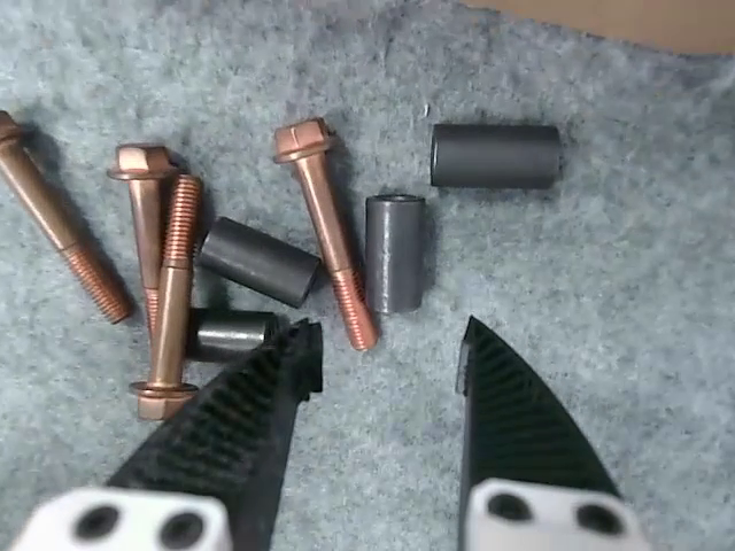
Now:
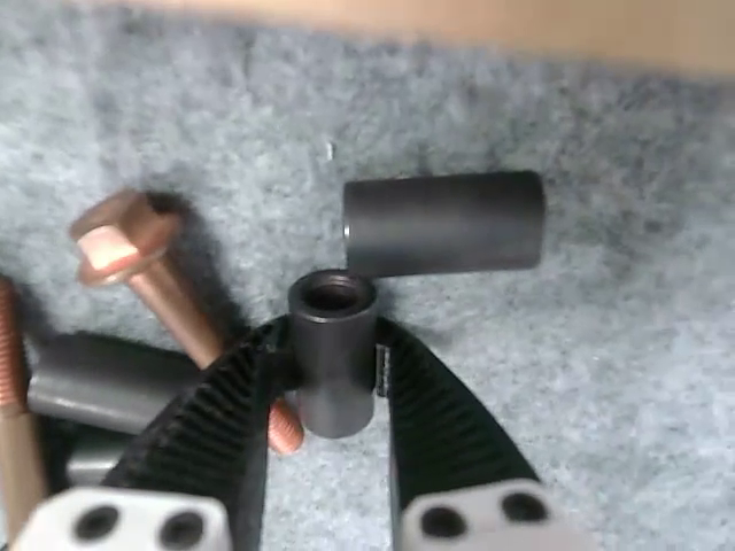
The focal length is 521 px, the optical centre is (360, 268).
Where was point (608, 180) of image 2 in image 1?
[602, 148]
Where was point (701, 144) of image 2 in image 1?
[660, 126]
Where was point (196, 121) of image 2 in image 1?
[350, 84]
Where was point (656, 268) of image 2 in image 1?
[638, 216]
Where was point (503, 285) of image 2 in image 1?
[532, 222]
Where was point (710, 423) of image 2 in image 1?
[698, 372]
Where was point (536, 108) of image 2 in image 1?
[555, 93]
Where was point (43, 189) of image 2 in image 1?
[244, 123]
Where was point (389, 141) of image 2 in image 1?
[463, 108]
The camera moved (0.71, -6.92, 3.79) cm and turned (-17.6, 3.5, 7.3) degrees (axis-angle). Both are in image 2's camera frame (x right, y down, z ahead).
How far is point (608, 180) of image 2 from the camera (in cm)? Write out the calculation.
Match in image 1: (602, 148)
Lens distortion: small
Corrected for the turn = (602, 148) rotated by (17.6, -3.5, -7.3) degrees = (565, -66)
Parallax in y = -66 - 180 = -246 px
Pixels from centre = -66 - 268 = -334 px
Depth = (focal length * move down - pixels from centre * move ahead) / parallax = (521 * (-6.92) - (-334) * 3.79) / (-246) = (-3605.32 - (-1265.86)) / (-246) = -2339.46 / (-246) = 9.5 cm
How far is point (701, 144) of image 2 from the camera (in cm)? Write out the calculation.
Match in image 1: (660, 126)
Lens distortion: small
Corrected for the turn = (660, 126) rotated by (17.6, -3.5, -7.3) degrees = (628, -102)
Parallax in y = -102 - 144 = -246 px
Pixels from centre = -102 - 268 = -370 px
Depth = (focal length * move down - pixels from centre * move ahead) / parallax = (521 * (-6.92) - (-370) * 3.79) / (-246) = (-3605.32 - (-1402.3)) / (-246) = -2203.02 / (-246) = 9.0 cm
